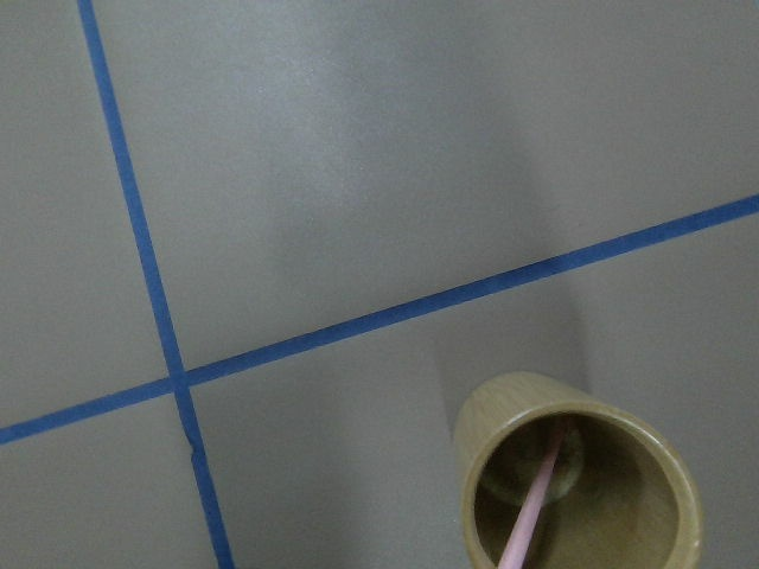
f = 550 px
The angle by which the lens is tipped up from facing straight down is 7°.
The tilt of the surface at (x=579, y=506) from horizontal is 88°.
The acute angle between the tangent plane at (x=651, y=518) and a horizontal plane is 88°.
